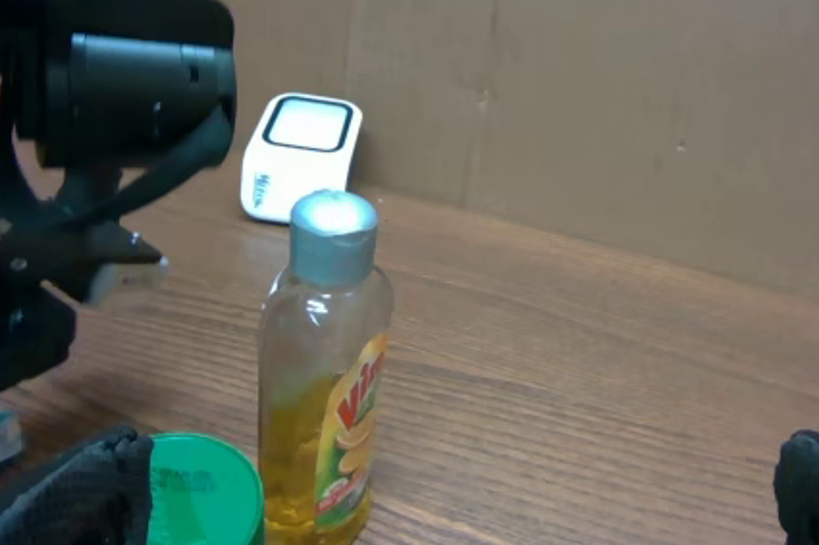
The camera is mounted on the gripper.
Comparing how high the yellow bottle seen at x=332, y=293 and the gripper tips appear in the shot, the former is higher.
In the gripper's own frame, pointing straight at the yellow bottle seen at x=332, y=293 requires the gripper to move down.
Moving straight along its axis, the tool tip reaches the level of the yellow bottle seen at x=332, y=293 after 4.8 in.
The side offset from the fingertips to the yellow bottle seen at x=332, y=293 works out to 2.1 in to the left.
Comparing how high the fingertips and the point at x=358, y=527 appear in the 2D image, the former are higher.
